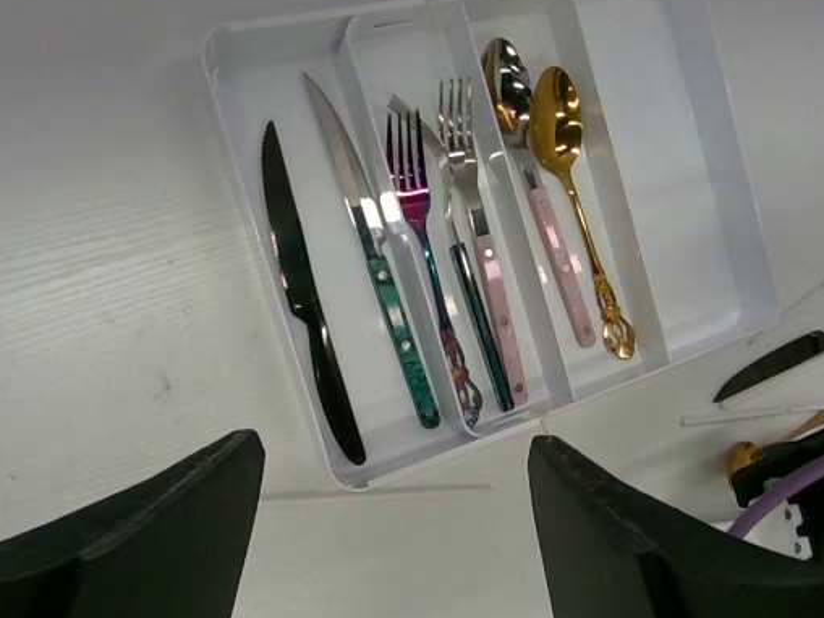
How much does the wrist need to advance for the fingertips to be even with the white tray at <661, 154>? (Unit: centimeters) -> 34.0 cm
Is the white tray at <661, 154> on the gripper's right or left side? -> Right
